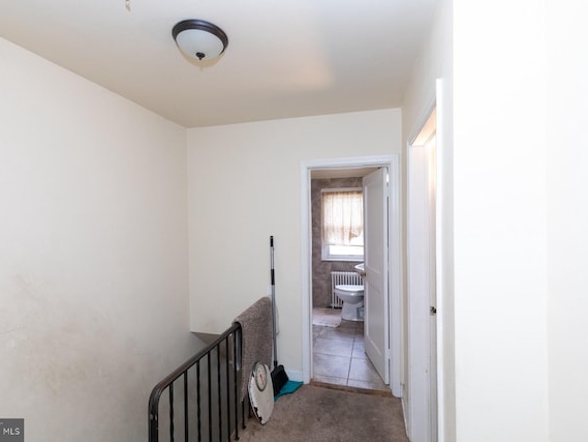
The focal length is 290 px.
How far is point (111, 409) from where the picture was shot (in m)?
2.04

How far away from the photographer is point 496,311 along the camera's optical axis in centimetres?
101

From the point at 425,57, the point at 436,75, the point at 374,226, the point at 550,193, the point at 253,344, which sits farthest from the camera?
the point at 374,226

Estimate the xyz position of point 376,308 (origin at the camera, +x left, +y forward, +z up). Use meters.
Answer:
(-0.82, 2.98, -0.88)

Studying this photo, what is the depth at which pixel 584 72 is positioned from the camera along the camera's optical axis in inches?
30.6

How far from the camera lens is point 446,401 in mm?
1145

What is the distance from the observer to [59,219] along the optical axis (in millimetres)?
1742

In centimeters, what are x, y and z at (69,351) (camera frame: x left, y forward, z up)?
(140, 178, -81)

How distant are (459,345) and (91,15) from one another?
6.66 ft

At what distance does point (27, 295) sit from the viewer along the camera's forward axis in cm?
156

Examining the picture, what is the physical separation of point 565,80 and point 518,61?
0.59ft

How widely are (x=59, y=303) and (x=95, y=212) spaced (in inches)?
24.5

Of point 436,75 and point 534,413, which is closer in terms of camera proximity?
point 534,413

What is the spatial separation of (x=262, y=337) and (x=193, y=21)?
222 centimetres

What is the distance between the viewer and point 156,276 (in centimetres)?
258

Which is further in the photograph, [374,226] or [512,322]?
[374,226]

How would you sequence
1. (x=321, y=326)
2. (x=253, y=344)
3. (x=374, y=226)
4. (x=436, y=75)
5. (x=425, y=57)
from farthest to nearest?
(x=321, y=326), (x=374, y=226), (x=253, y=344), (x=425, y=57), (x=436, y=75)

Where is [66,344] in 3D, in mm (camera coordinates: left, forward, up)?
(1410, 1760, -760)

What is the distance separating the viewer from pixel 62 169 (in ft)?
5.79

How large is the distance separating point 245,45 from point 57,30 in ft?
3.02

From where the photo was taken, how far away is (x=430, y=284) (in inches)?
80.9

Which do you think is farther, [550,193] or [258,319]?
[258,319]

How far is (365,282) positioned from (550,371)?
2.43 metres
